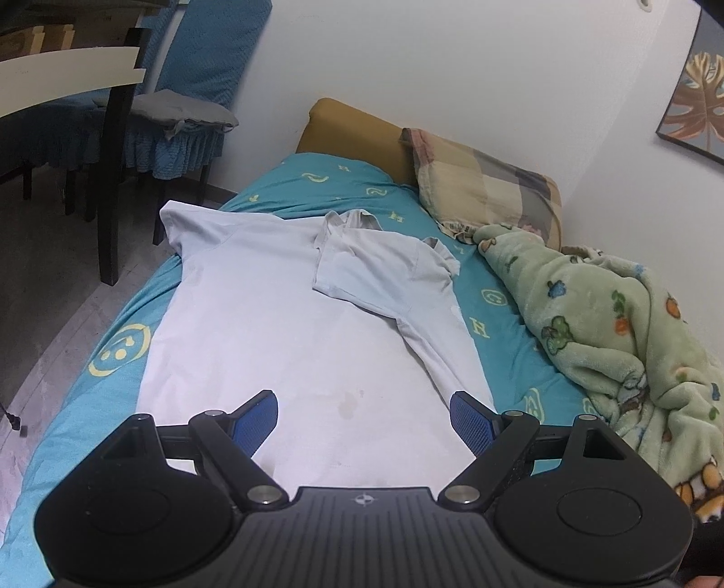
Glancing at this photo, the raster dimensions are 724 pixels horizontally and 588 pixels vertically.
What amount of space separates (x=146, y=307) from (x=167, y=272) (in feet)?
0.22

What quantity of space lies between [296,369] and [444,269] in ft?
1.22

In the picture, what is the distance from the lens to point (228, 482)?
63 millimetres

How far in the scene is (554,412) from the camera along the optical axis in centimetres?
50.8

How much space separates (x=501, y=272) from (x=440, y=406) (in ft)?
1.84

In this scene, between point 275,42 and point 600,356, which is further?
point 275,42

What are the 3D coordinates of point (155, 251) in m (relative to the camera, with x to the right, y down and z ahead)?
(-0.700, -0.214, 0.954)

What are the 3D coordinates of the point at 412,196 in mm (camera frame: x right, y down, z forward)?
(158, -394, 1058)

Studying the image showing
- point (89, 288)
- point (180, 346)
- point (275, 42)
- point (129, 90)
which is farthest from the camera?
point (275, 42)

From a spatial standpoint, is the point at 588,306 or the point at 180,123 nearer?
the point at 588,306

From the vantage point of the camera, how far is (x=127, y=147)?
73.5 cm

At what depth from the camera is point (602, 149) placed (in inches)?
41.98

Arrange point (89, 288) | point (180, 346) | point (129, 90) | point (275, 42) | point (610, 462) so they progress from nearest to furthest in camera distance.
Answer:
point (610, 462)
point (180, 346)
point (129, 90)
point (89, 288)
point (275, 42)

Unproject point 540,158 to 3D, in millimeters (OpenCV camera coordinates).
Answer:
(731, -653, 1153)

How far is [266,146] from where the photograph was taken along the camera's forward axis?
1180 mm

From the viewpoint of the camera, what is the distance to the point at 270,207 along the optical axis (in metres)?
0.58

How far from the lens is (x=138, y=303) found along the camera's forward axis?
0.33 m

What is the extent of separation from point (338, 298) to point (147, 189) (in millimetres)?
1288

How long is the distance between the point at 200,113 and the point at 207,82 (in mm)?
299

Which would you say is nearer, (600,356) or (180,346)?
(180,346)

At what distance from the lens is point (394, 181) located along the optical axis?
3.612ft

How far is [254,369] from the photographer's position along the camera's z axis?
0.31 meters

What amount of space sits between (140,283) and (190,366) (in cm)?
76.8
